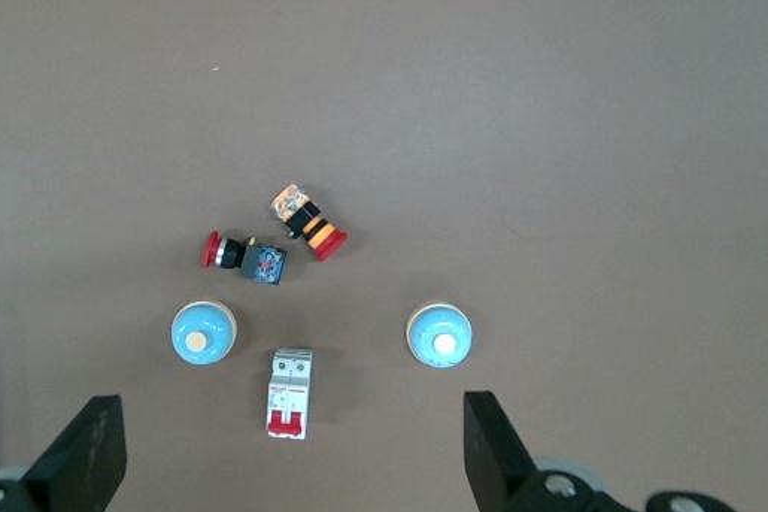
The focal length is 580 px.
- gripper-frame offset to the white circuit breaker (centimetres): 2.7 left, 18.9 down, 34.2 forward
